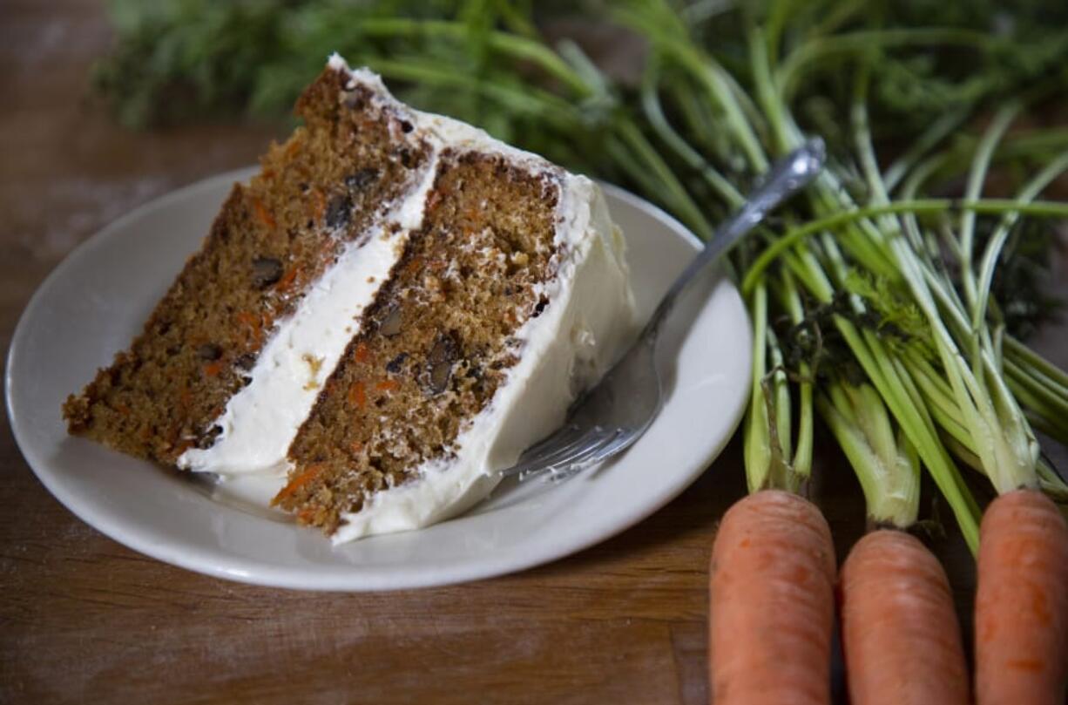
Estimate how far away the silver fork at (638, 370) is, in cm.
49.0
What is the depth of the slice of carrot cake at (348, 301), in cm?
48.2
